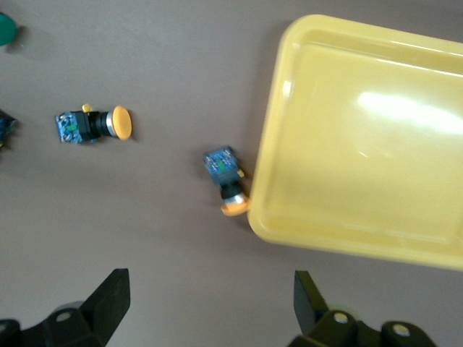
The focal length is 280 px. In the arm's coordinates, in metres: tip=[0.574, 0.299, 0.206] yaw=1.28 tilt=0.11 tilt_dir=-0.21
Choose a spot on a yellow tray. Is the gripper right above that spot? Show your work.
Yellow tray: at (359, 176)
Spot straight below the gripper: (221, 189)
Error right in the image ≈ 0.182 m
Error up in the image ≈ 0.007 m
Image right, in the arm's axes = (cos(yaw), sin(yaw)) = (cos(1.28), sin(1.28)) = (0.287, 0.958)
Image up, in the arm's axes = (-sin(yaw), cos(yaw)) = (-0.958, 0.287)
Move = error right · image right + error up · image up = 0.182 · (0.287, 0.958) + 0.007 · (-0.958, 0.287) = (0.046, 0.176) m
Goal = tip + move = (0.574, 0.299) + (0.046, 0.176) = (0.620, 0.475) m
Distance to move = √(0.046² + 0.176²) = 0.182 m
Lined up (within 0.02 m)? 0.182 ≥ 0.02, so no
